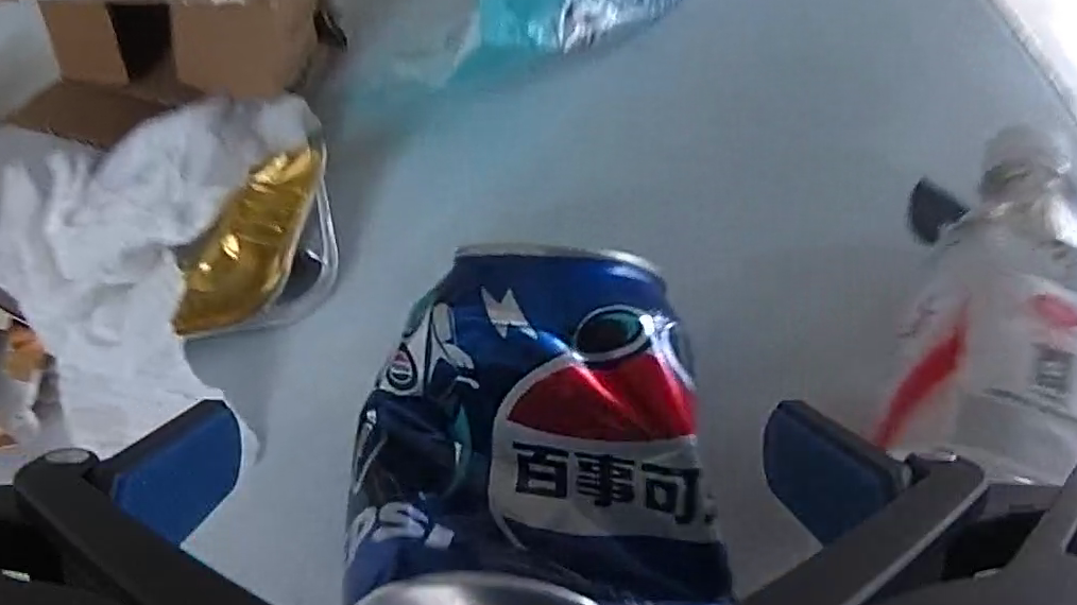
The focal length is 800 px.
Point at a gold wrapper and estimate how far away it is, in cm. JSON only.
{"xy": [240, 265], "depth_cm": 20.0}
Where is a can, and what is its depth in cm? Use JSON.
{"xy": [524, 471], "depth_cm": 12.2}
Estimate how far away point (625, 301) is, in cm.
14.2
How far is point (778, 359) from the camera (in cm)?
20.0
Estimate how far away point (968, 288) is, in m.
0.148
